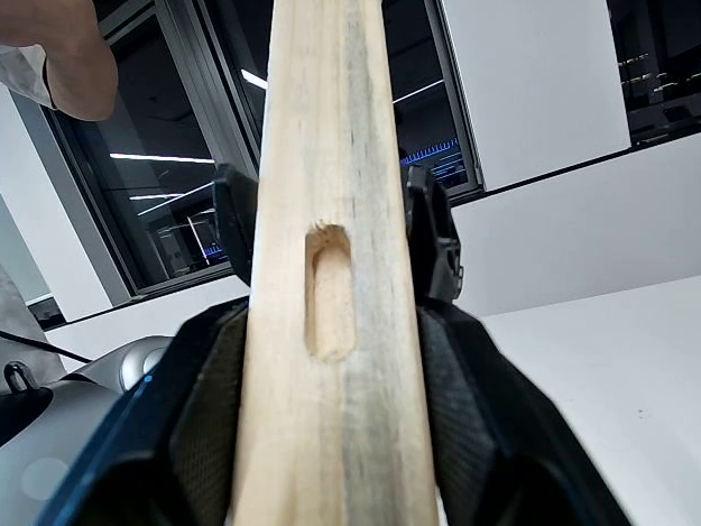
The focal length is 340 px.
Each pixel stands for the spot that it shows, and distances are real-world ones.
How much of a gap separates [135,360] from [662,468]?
1.682 ft

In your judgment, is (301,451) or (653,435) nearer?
(301,451)

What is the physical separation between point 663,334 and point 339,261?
0.684m

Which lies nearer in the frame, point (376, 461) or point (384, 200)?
point (376, 461)

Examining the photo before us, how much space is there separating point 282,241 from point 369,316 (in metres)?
0.029

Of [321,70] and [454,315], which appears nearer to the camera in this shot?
[454,315]

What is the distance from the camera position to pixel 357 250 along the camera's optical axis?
0.079 meters

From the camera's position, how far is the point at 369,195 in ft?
0.290

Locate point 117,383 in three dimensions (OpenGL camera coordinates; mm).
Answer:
(-171, -88, -242)

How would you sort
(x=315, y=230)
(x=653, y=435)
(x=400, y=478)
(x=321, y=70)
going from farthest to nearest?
(x=653, y=435), (x=321, y=70), (x=315, y=230), (x=400, y=478)

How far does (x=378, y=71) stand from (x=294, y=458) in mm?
109

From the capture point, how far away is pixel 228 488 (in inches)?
2.51

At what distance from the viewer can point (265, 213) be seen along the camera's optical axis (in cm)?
8.9

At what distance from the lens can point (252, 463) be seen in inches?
2.52

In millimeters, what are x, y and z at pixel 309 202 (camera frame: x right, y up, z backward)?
(-11, 15, -87)

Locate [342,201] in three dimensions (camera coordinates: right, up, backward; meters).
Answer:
(-0.002, 0.015, -0.086)

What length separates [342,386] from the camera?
0.068 metres

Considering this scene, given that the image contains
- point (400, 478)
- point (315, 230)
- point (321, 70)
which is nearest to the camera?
point (400, 478)

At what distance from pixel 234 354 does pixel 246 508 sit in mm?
29

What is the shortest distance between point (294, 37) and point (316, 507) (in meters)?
0.129

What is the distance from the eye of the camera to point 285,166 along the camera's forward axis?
0.313ft

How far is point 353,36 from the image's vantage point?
11.1 cm

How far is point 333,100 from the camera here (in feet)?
0.341
